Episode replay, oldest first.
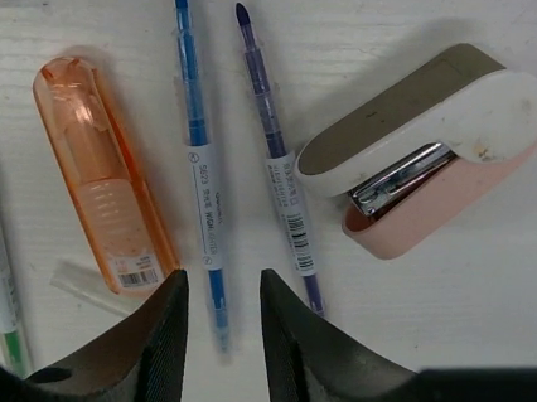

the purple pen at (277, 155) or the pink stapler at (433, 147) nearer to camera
the pink stapler
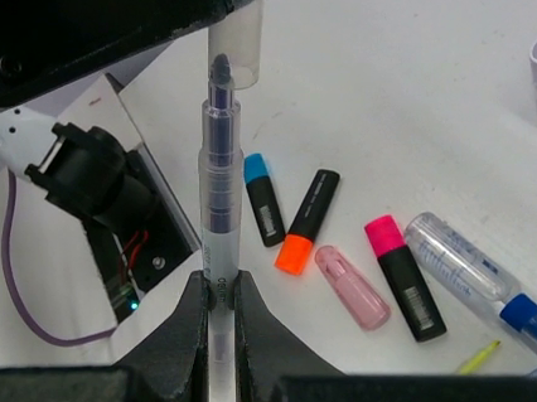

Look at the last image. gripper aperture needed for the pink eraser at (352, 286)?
about 2.7 centimetres
